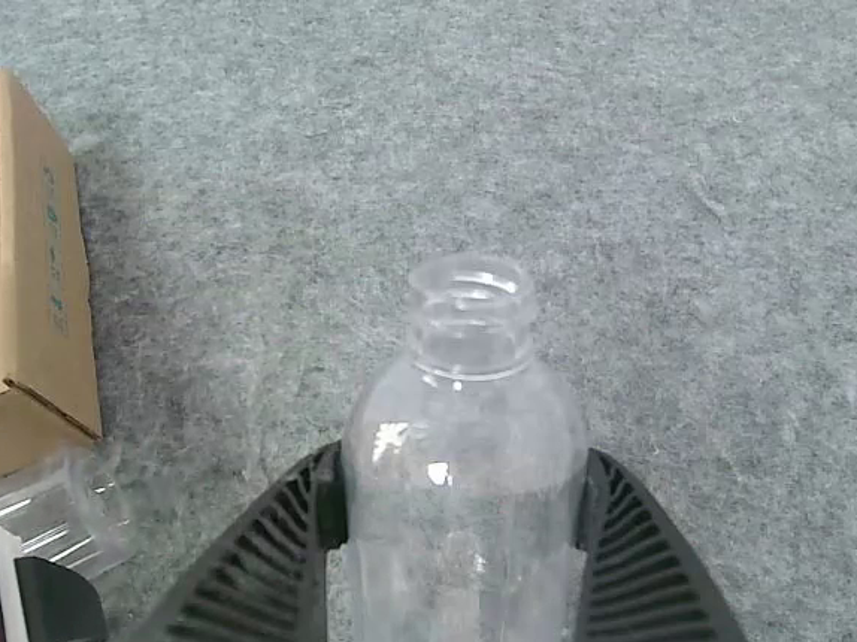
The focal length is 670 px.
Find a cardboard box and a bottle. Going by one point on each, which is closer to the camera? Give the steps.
Cardboard box: at (41, 406), depth: about 20.9 cm
Bottle: at (466, 448), depth: about 11.9 cm
Comparison: 11.9 < 20.9
Closer to the camera: bottle
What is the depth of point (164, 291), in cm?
26.9
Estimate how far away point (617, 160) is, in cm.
28.8
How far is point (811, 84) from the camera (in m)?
0.301
